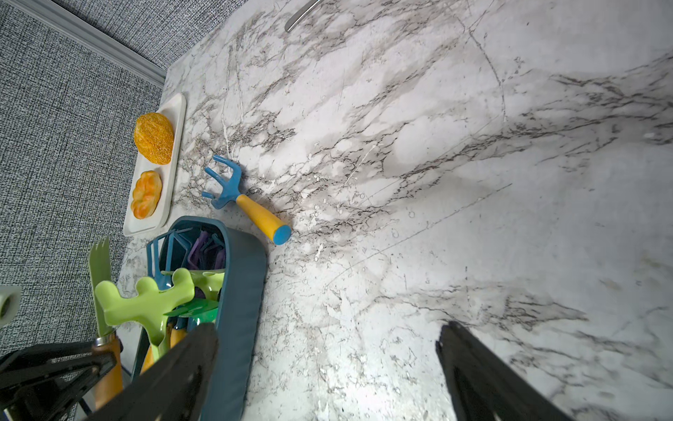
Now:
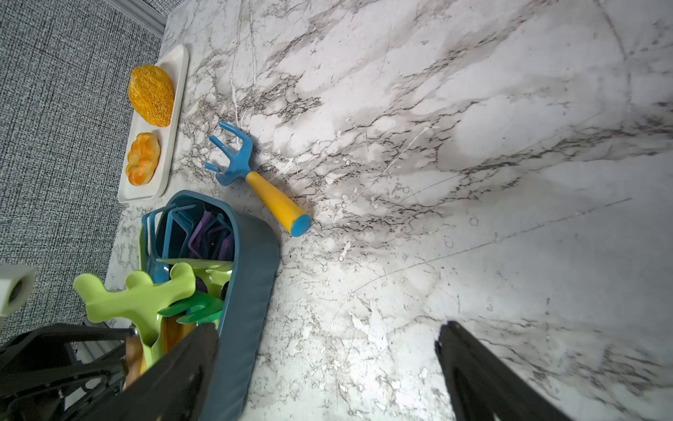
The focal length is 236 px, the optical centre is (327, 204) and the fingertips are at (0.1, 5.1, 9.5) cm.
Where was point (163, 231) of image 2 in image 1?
[166, 251]
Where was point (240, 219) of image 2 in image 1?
[231, 233]
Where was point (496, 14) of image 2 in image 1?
[416, 57]
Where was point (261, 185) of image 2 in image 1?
[249, 205]
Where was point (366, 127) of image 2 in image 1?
[330, 149]
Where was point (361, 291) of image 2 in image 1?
[332, 284]
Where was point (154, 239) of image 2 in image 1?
[158, 260]
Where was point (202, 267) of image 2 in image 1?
[200, 277]
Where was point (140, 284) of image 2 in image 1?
[148, 290]
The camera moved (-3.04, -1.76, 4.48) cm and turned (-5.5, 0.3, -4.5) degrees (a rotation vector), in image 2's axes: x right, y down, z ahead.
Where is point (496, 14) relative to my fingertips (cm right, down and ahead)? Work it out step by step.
Same point in image 1: (416, 57)
Lens distortion: small
Corrected for the turn = (416, 57) rotated by (5.5, -0.3, 4.5) degrees = (433, 32)
Disparity in x = 433 − 496 = -63 px
Pixels from centre = 433 − 327 = 106 px
Depth = (focal length × move right − pixels from centre × move ahead) / disparity = (236 × (-3.04) − 106 × 4.48) / (-63) = (-717.44 − 474.88) / (-63) = -1192.32 / (-63) = 18.9 cm
Right of the camera ≈ 13.6 cm
Down from the camera ≈ -14.2 cm
Offset = (right, down, depth) − fingertips = (13.6, -14.2, 18.9) − (0.1, 5.1, 9.5) = (13.5, -19.3, 9.4) cm
Between the fingers? no
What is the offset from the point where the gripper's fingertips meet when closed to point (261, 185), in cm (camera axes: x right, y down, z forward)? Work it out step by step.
Same point in image 1: (249, 205)
Lens distortion: small
Corrected for the turn = (249, 205) rotated by (5.5, -0.3, 4.5) degrees = (248, 176)
Disparity in x = 248 − 261 = -13 px
Pixels from centre = 248 − 327 = -79 px
Depth = (focal length × move right − pixels from centre × move ahead) / disparity = (236 × (-3.04) − (-79) × 4.48) / (-13) = (-717.44 − (-353.92)) / (-13) = -363.52 / (-13) = 28.0 cm
Right of the camera ≈ -7.8 cm
Down from the camera ≈ -2.0 cm
Offset = (right, down, depth) − fingertips = (-7.8, -2.0, 28.0) − (0.1, 5.1, 9.5) = (-7.9, -7.1, 18.5) cm
Between the fingers? no
